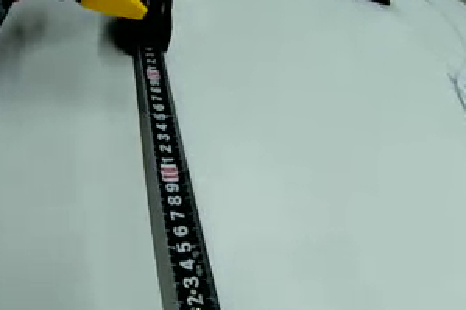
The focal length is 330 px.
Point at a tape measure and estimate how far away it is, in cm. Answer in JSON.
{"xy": [183, 259], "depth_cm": 17.5}
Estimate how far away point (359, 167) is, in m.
0.23
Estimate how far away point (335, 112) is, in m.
0.26
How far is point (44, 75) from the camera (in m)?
0.26
